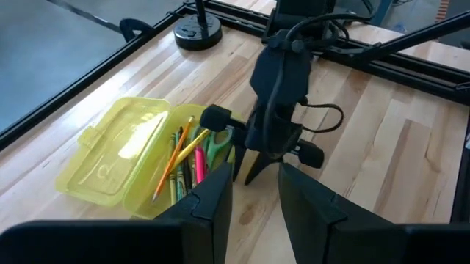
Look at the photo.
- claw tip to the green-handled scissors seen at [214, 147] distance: 299 mm
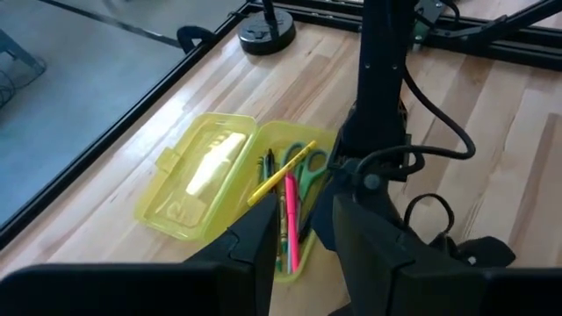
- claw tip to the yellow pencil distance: 308 mm
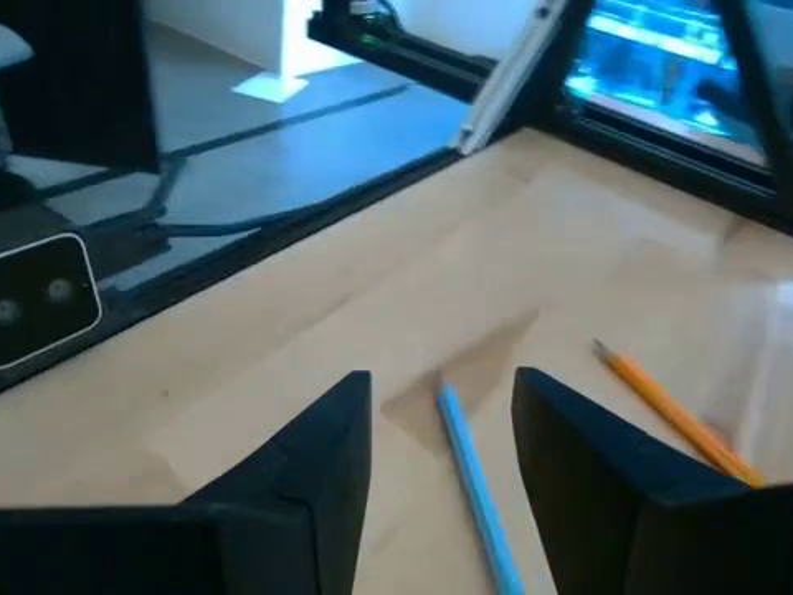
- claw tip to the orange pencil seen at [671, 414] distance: 171 mm
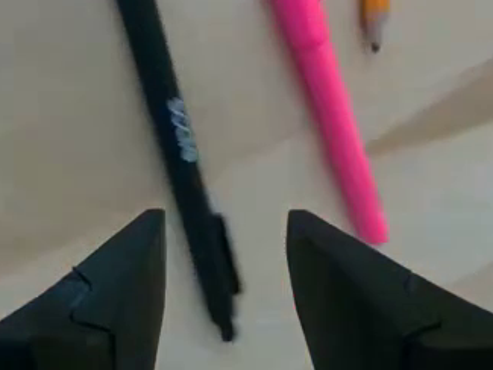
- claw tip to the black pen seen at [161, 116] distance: 45 mm
